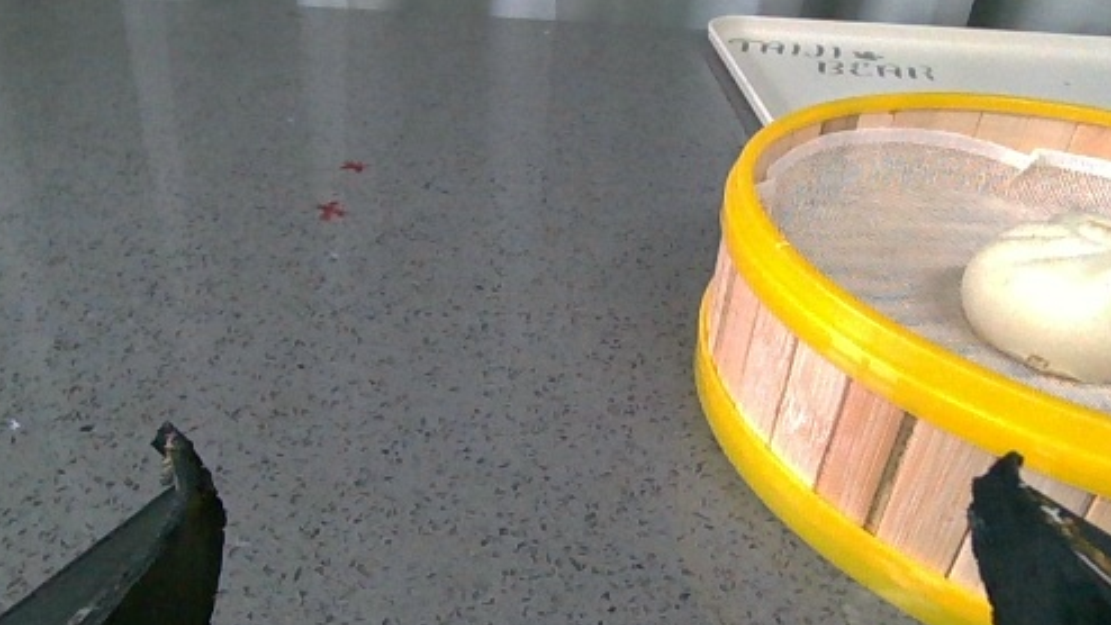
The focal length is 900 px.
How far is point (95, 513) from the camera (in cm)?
23.5
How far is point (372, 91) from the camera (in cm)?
52.7
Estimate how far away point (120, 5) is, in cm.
66.6
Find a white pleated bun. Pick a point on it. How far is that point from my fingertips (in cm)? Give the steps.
Where the fingertips would meet: pixel (588, 503), depth ≈ 10.2 cm
White pleated bun: pixel (1073, 295), depth ≈ 24.7 cm
Forward = object depth - fingertip depth = 24.7 - 10.2 = 14.5 cm
Right of the fingertips ≈ 14.8 cm
Down from the fingertips ≈ -2.7 cm
Total distance = √(forward² + right² + down²) = √(14.5² + 14.8² + (-2.7)²) = 20.9 cm
